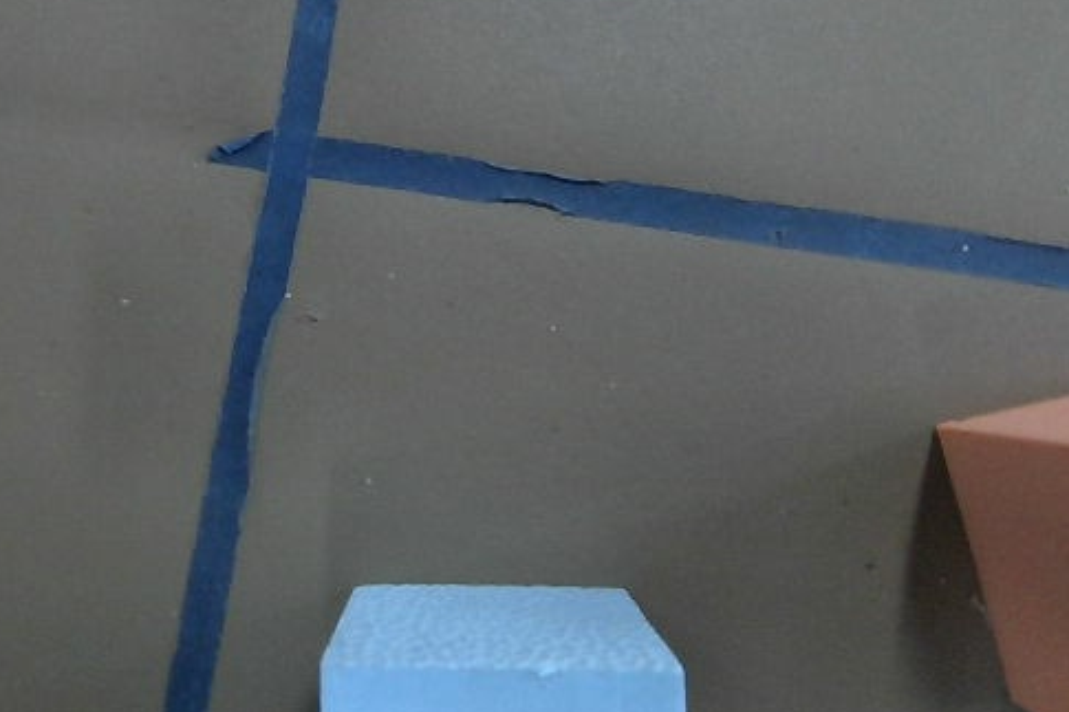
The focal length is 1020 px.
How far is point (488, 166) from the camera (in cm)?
23.5
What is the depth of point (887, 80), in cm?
23.3
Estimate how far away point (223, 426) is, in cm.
23.0
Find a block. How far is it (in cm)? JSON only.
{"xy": [435, 671], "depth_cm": 16.6}
